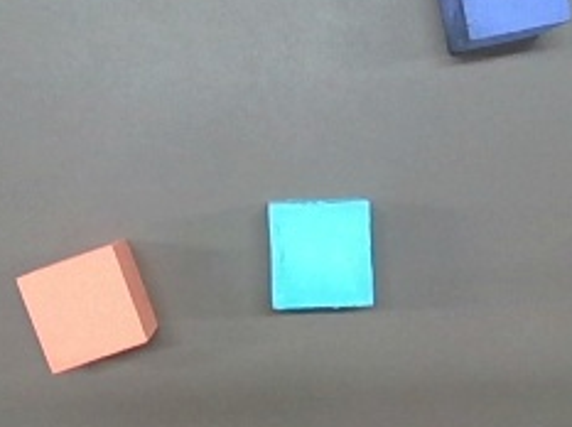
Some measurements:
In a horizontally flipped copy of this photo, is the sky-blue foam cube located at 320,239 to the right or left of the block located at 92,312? left
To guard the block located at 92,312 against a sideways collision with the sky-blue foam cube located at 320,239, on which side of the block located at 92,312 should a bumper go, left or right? right
